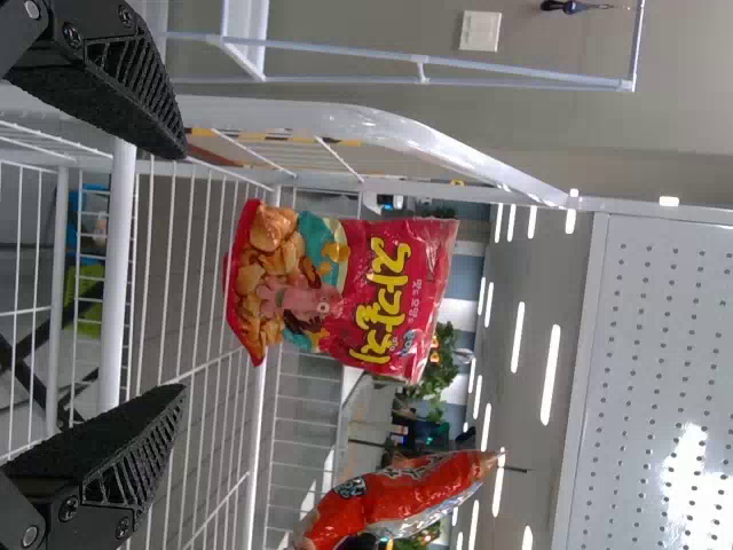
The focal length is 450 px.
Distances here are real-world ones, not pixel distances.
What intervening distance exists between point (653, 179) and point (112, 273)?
6.376 feet

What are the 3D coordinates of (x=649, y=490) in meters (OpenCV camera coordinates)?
(0.295, 0.229, 0.462)

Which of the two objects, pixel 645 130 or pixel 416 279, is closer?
pixel 416 279

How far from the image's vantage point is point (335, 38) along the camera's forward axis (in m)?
1.51

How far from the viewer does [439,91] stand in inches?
57.26

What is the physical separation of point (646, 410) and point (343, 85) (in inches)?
53.20

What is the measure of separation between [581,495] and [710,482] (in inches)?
4.98

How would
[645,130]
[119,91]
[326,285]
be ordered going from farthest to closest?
[645,130] > [326,285] > [119,91]

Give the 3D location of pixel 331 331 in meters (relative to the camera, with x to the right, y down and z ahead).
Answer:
(-0.032, 0.057, 0.424)

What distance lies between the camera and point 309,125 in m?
0.24

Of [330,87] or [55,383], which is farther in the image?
[330,87]

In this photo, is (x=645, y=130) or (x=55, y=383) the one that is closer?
(x=55, y=383)

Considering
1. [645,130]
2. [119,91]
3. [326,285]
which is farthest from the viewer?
[645,130]

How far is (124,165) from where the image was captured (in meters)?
0.25

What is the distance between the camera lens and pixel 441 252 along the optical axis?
45.4cm

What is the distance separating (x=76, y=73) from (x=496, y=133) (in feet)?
4.79

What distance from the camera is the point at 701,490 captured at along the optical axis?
45.6 centimetres

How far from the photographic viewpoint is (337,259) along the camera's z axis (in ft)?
1.36

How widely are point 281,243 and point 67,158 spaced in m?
0.32

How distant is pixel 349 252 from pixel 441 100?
1.20 meters

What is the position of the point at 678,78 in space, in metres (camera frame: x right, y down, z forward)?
(0.937, -0.576, 1.333)

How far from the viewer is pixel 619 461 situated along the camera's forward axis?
0.47 metres

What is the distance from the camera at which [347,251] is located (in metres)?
0.42
